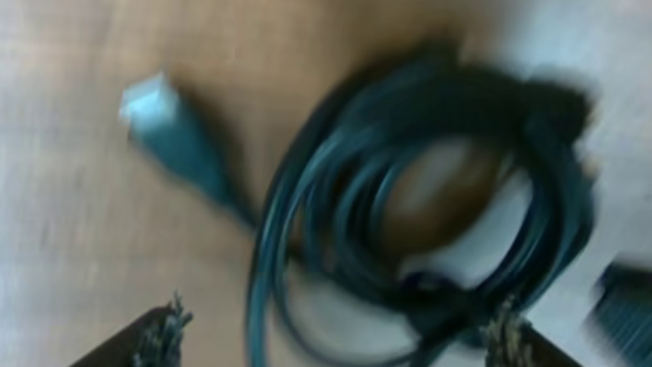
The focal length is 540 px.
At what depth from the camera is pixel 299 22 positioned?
17.5 cm

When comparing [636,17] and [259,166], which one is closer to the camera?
[259,166]

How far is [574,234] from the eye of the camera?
0.21 metres

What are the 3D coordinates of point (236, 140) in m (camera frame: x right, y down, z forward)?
(-0.031, -0.015, 0.185)

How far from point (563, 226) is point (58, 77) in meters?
0.19

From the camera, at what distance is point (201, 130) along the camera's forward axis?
17.8 centimetres

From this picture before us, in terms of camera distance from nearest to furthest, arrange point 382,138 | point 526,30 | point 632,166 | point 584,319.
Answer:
point 382,138 < point 526,30 < point 632,166 < point 584,319

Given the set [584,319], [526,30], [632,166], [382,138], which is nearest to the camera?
[382,138]

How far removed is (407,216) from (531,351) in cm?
14.1

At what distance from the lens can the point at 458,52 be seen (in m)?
0.20

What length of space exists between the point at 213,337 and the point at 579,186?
154 millimetres

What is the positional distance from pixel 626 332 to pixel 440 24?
4.60 inches

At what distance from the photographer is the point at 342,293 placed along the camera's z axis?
0.23 metres

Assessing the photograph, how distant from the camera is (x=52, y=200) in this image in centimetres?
17.4

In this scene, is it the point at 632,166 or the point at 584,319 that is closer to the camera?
the point at 632,166

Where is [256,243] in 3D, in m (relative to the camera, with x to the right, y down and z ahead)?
(-0.025, 0.022, 0.201)

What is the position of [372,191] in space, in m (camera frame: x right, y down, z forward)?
(0.017, 0.003, 0.194)

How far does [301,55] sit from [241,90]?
0.02 metres

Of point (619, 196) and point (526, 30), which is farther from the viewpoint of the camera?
point (619, 196)

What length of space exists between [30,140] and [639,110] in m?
0.25

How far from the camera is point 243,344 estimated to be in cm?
22.0

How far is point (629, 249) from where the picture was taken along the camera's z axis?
0.28 m

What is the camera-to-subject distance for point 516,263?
218mm
